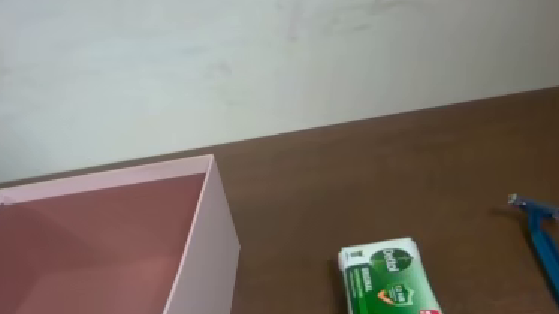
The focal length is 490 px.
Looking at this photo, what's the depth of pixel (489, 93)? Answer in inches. about 24.3 inches
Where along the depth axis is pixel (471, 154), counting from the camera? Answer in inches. about 19.5 inches
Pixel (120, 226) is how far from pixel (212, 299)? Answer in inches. about 5.7 inches
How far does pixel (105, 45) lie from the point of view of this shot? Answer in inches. about 23.4 inches
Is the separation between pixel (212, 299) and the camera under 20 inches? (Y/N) Y
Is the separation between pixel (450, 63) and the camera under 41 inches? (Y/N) Y
